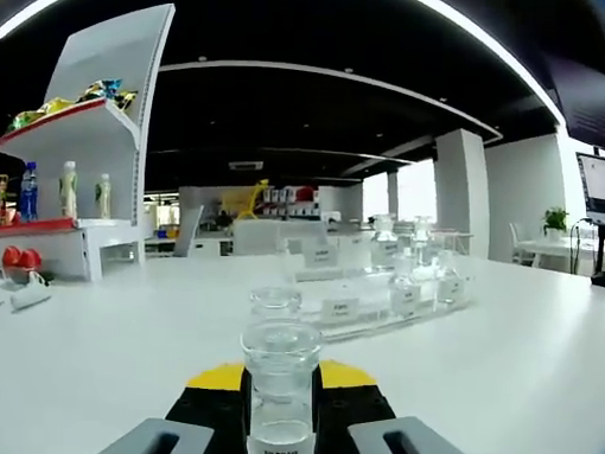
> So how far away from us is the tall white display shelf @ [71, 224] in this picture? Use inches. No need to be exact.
17 inches.
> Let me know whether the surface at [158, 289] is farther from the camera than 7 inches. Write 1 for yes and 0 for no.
1
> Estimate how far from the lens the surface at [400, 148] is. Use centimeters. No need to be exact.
503 centimeters.
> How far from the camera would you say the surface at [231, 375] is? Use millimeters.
89 millimeters.
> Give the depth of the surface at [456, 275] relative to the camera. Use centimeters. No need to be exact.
37 centimeters.
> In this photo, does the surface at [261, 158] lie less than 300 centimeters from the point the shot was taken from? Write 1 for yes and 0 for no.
0
